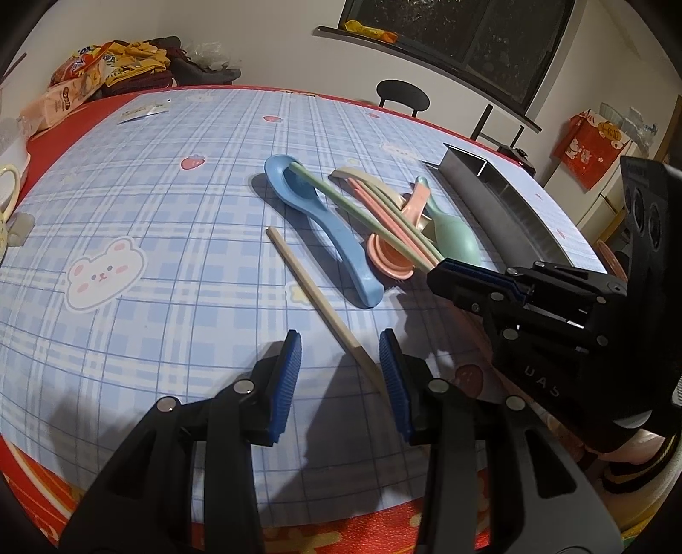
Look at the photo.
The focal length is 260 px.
[request] Pick the nearer of pixel (x=519, y=277) and pixel (x=512, y=344).
[reply] pixel (x=512, y=344)
[request] I'm wondering how far pixel (x=207, y=236) is from pixel (x=519, y=277).
[reply] roughly 20 centimeters
[request] how far away is pixel (x=207, y=236) from the camera in this shot
[reply] roughly 16 centimeters
[request] Of the two, pixel (x=223, y=150) and pixel (x=464, y=350), which one is farther back?
[reply] pixel (x=223, y=150)
